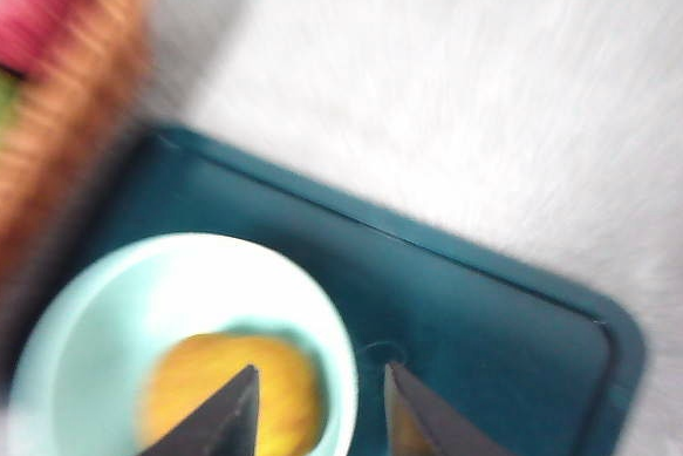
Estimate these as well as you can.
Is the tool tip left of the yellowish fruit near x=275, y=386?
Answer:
No
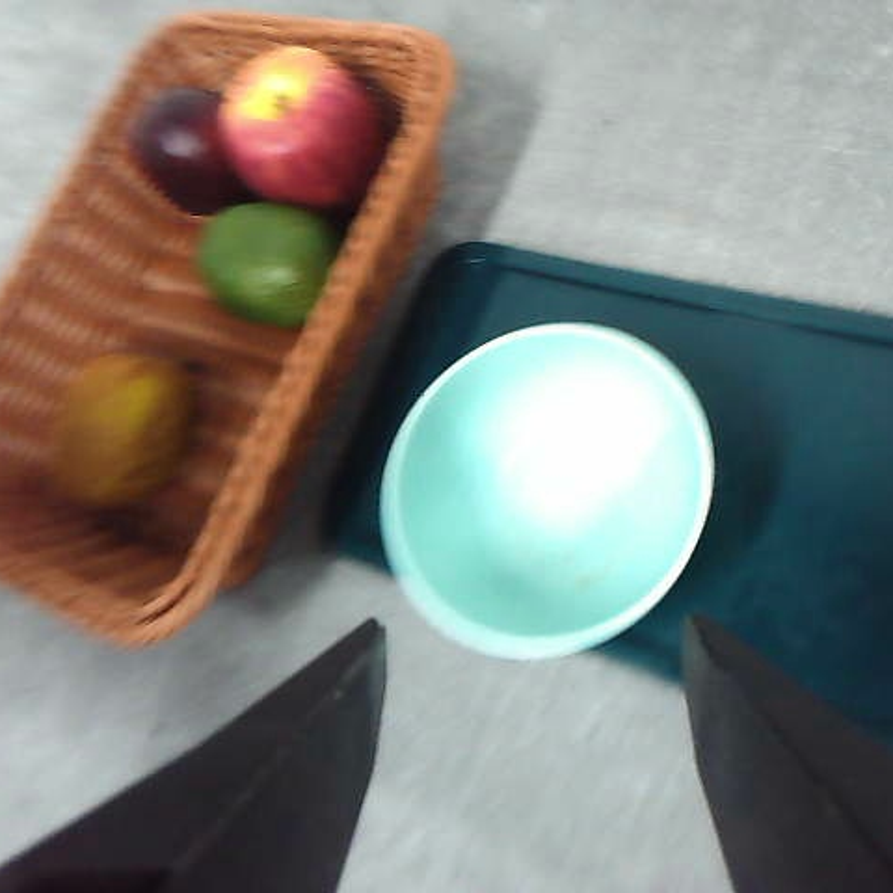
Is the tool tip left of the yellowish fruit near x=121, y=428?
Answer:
No
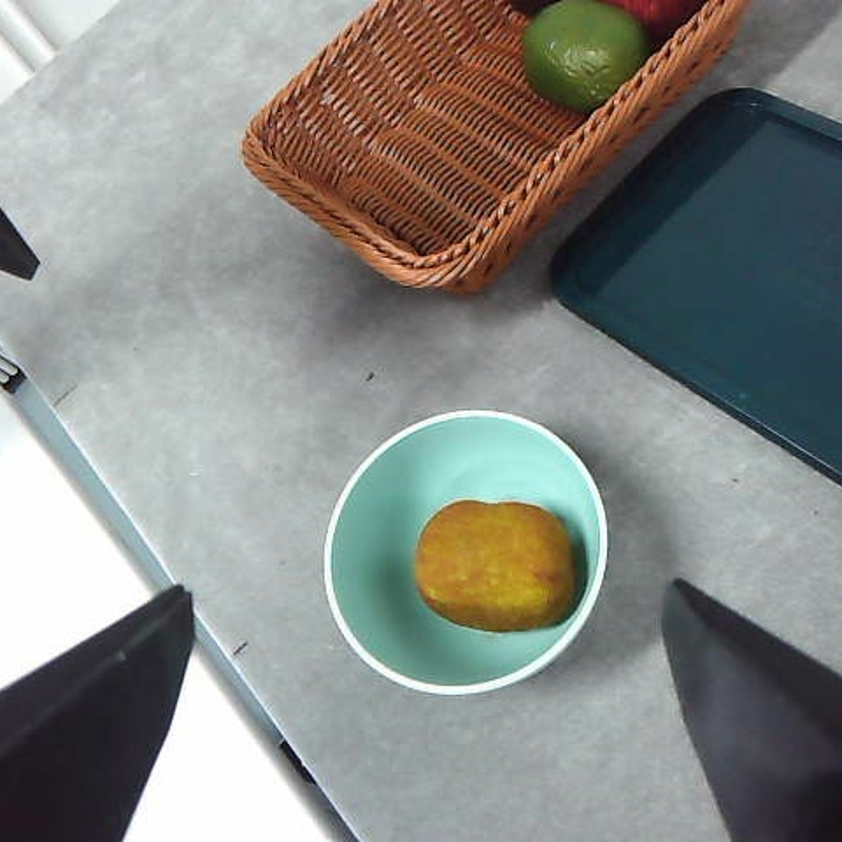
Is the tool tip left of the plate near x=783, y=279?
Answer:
Yes
